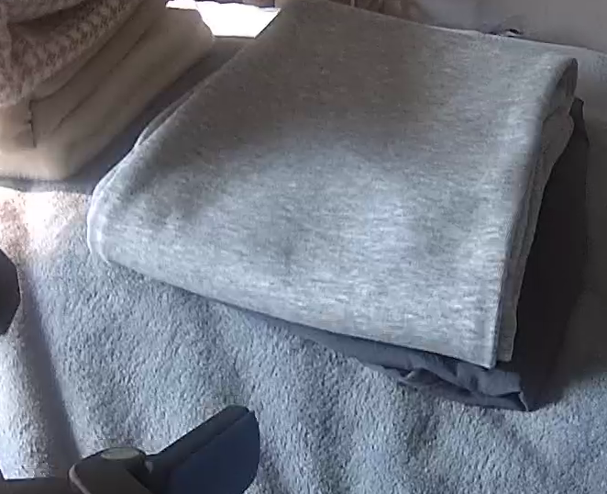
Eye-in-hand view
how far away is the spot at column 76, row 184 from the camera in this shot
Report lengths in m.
0.46
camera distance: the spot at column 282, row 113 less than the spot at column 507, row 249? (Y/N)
N.
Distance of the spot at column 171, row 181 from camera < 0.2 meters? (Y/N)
N.
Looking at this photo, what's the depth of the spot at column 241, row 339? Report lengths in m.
0.35
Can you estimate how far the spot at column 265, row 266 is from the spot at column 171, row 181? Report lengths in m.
0.08
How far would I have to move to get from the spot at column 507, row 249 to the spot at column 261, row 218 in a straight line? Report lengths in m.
0.12
